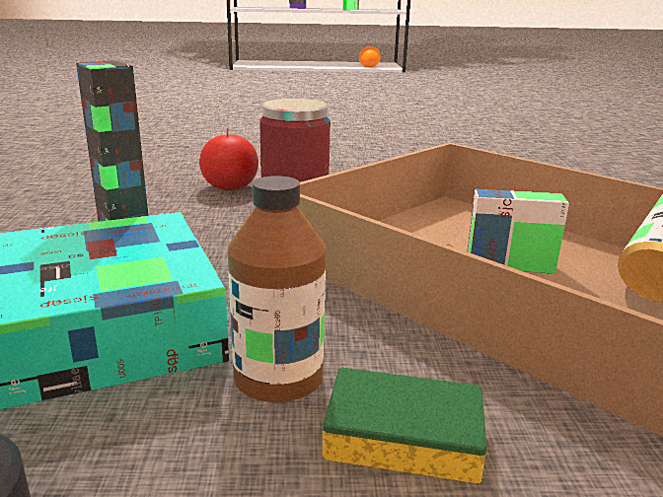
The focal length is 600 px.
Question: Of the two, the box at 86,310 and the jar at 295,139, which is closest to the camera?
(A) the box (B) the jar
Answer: A

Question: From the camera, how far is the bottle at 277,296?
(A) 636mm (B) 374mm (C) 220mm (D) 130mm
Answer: B

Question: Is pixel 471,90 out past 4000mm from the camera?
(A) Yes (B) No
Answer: B

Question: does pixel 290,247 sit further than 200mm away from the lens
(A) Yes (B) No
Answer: A

